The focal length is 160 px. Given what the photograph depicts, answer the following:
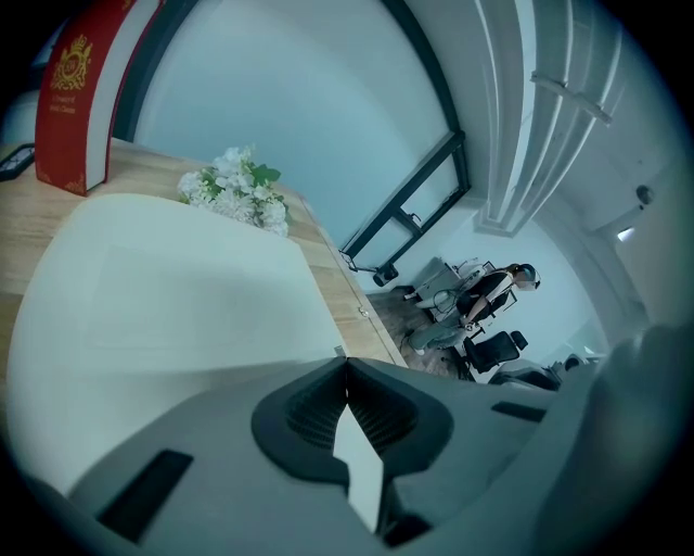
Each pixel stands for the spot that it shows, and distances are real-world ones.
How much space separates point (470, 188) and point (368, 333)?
2280 millimetres

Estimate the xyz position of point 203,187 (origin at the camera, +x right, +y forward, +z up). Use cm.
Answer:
(-19.4, 16.5, 12.4)

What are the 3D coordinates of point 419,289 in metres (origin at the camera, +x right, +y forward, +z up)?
(1.261, 2.662, -0.192)

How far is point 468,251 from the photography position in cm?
230.2

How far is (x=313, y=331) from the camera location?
13.5cm

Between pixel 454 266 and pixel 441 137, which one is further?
pixel 454 266

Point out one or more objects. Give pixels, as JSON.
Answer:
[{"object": "lid", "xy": [163, 314]}]

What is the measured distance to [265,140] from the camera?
57.5 centimetres

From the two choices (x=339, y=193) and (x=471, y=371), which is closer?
(x=339, y=193)

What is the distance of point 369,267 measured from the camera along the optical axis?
85.12 inches

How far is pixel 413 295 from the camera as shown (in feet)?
8.92

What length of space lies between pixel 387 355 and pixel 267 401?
0.25m

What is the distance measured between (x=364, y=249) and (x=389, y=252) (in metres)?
0.52

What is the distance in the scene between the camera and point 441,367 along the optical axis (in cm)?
196.7

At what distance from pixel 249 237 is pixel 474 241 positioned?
10.115ft

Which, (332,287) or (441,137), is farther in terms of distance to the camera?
(441,137)

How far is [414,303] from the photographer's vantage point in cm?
276.0

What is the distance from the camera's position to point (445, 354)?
7.496 feet
